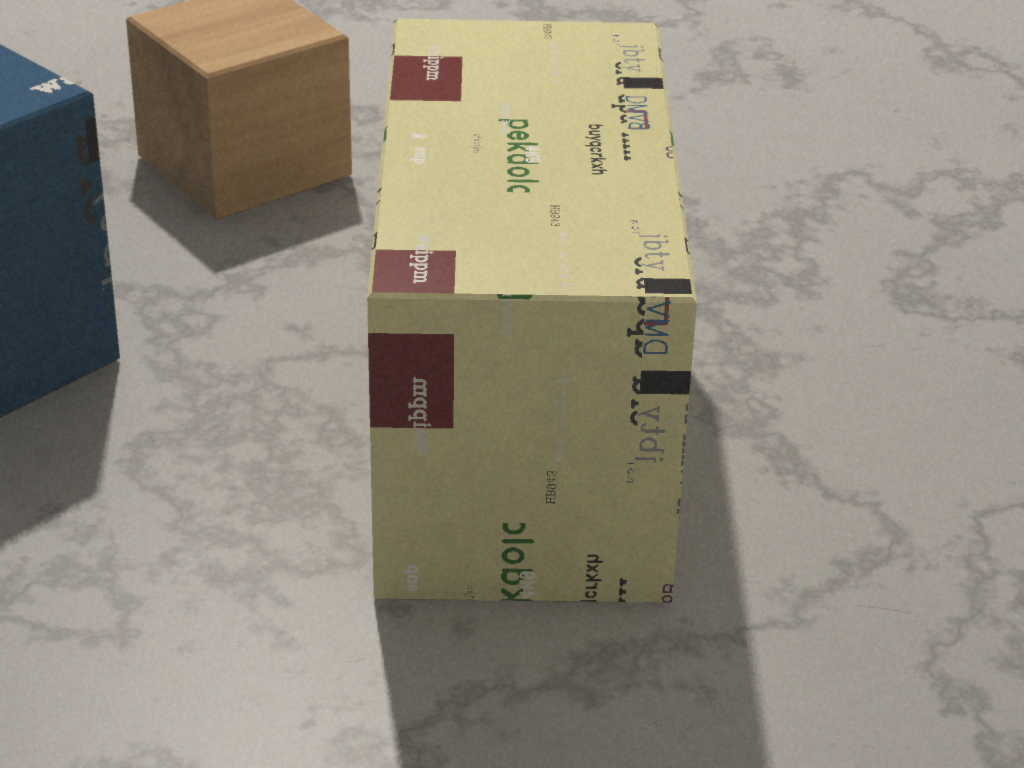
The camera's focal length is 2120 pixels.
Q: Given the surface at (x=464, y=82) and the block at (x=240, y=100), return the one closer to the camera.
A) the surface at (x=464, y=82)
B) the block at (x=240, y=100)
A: A
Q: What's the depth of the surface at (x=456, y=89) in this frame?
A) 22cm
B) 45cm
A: B
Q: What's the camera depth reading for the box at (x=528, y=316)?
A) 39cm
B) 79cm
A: A
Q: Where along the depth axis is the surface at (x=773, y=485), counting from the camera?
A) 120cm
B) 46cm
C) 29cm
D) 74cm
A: B
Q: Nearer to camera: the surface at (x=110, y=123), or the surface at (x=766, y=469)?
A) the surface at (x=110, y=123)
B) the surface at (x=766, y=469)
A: B
